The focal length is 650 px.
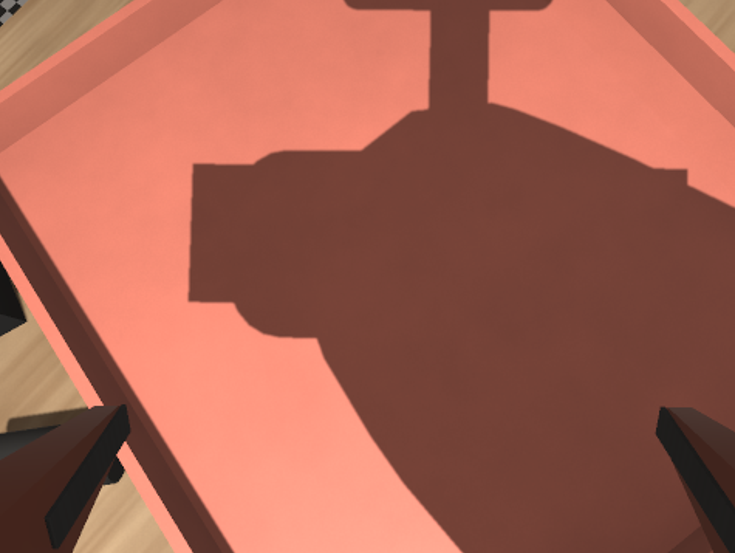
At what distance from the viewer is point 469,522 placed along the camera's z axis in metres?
0.23

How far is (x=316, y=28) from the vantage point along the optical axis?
29.0 centimetres

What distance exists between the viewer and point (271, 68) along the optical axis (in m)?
0.29

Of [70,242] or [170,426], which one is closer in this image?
[170,426]

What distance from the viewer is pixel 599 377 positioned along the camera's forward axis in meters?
0.24

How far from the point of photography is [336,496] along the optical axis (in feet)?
0.79

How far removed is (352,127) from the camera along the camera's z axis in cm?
27.7

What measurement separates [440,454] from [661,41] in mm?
189

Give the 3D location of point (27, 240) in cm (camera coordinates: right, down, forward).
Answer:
(-14.3, -1.5, 27.6)

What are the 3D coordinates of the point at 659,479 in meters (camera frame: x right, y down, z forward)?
(0.105, 0.073, 0.231)

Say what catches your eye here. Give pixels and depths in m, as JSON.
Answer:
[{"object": "tray", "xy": [401, 267], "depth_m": 0.260}]

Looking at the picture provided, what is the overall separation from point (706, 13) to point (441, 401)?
0.20 meters

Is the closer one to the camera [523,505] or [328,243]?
[523,505]

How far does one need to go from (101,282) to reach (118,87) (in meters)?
0.09

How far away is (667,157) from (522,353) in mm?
100

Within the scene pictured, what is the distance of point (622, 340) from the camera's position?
24.4 cm

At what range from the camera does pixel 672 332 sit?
24.3 centimetres

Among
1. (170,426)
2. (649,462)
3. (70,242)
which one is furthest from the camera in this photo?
(70,242)
